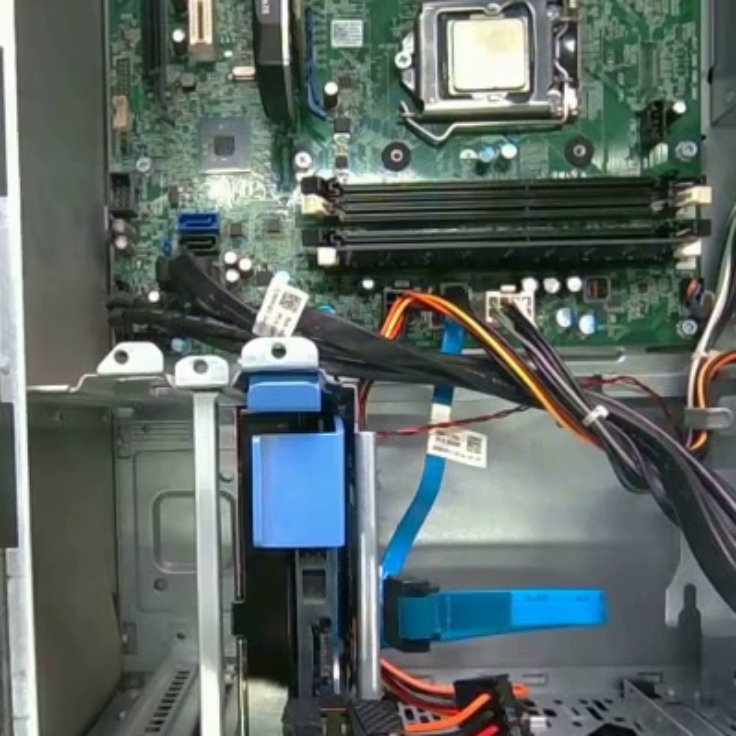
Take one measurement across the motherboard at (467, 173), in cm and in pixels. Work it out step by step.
True span ≈ 24.3 cm
Edges: (111, 173), (701, 173)
Span in pixels = 701 − 111 = 590 px
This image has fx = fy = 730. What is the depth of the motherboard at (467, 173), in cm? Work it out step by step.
Distance from the camera = focal length × true span ÷ span in pixels = 730 × 24.3 ÷ 590 = 30.1 cm
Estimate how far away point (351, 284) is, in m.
0.302
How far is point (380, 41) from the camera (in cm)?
30.2
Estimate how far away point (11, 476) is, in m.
0.160
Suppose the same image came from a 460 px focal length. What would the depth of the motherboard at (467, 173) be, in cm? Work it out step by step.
Distance from the camera = focal length × true span ÷ span in pixels = 460 × 24.3 ÷ 590 = 18.9 cm
